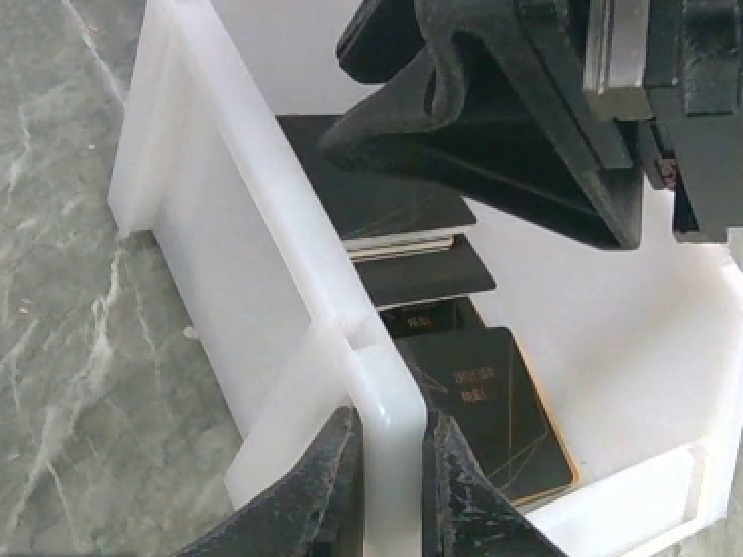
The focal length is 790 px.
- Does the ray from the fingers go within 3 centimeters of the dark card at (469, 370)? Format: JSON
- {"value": false}
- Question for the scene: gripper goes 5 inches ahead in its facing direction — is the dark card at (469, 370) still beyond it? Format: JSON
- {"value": false}
